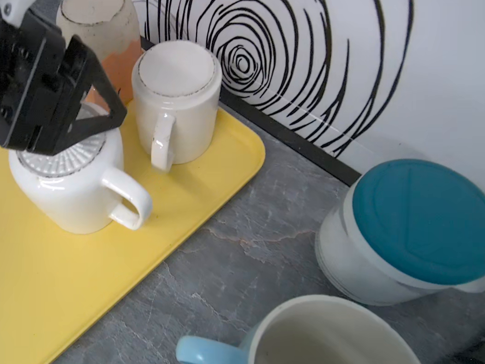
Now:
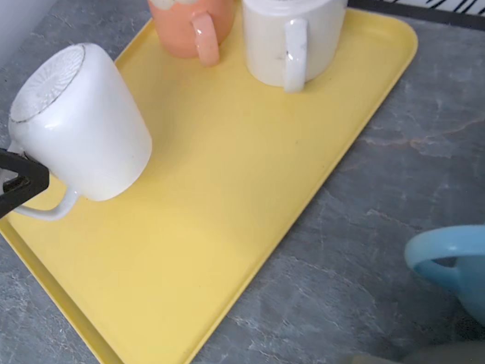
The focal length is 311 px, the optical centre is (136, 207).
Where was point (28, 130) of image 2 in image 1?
moved
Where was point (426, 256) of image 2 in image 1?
[185, 358]
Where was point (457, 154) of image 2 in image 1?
[269, 260]
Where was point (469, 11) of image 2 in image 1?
[315, 143]
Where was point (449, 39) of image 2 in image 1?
[290, 163]
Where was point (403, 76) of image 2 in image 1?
[251, 183]
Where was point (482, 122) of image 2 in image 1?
[292, 239]
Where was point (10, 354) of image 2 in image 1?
out of view
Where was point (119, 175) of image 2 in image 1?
moved
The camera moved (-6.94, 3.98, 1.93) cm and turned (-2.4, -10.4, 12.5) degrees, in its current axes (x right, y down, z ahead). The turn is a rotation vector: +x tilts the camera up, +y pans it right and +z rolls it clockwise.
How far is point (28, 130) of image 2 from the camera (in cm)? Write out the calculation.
Match in image 1: it moved, so can't triangulate
Depth by eye ≈ 20.8 cm
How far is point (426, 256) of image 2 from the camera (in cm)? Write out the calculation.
Match in image 1: (185, 358)
Lens distortion: small, but non-square pixels can throw off triangulation
Depth by eye ≈ 15.2 cm
